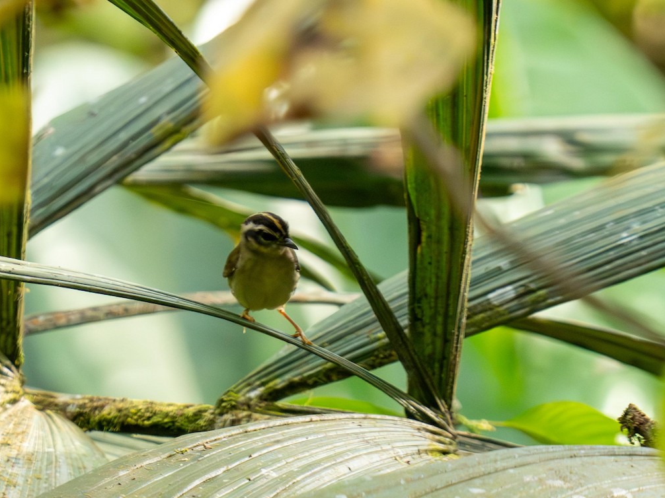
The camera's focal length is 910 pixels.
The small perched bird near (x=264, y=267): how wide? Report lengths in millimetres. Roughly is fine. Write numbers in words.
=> Fifty millimetres.
